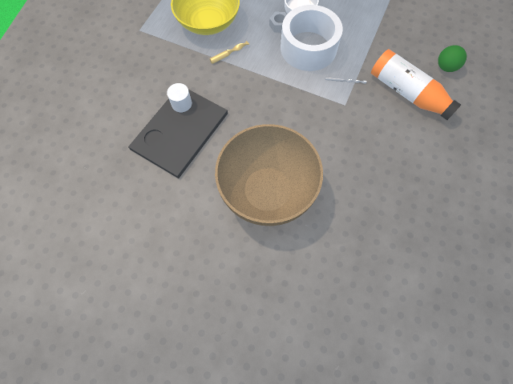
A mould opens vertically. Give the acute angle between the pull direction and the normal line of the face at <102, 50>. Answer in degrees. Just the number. 0
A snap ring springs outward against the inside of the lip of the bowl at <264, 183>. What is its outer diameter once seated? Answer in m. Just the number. 0.138
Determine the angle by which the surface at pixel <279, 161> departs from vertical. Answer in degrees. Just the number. 45
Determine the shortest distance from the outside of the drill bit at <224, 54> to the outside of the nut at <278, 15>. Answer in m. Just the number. 0.056
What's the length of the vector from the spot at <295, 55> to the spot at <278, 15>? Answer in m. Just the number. 0.108
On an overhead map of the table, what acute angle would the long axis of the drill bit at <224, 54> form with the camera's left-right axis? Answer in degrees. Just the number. 33
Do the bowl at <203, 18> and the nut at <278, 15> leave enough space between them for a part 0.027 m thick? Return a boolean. True
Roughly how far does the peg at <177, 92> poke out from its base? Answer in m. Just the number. 0.031
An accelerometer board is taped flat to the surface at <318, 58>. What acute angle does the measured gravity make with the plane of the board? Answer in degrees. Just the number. 0
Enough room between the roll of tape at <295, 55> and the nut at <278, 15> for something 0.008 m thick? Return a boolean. False
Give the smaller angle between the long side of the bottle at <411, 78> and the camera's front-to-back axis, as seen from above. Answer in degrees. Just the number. 45
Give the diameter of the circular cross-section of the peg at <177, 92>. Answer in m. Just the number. 0.034
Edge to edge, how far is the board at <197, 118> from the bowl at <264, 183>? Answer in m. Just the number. 0.065
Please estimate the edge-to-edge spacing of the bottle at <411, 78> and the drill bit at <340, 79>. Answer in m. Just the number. 0.014
